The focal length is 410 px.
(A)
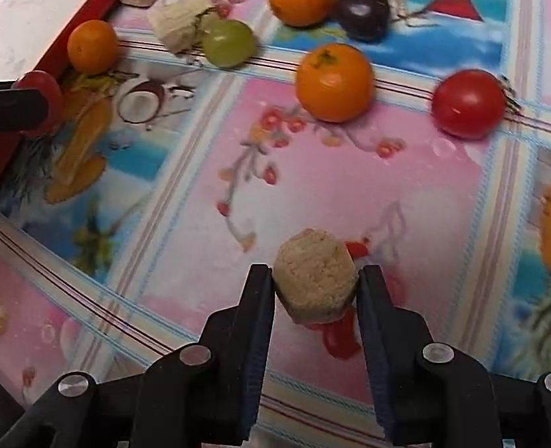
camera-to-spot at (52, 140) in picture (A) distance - 22.7 cm
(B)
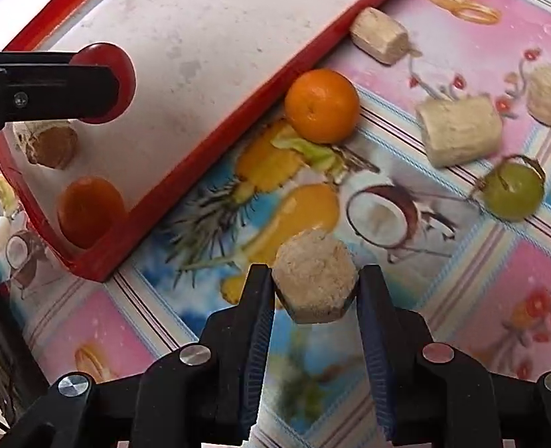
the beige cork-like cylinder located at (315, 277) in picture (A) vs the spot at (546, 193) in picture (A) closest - the beige cork-like cylinder located at (315, 277) in picture (A)
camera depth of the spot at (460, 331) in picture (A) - 13.8 cm
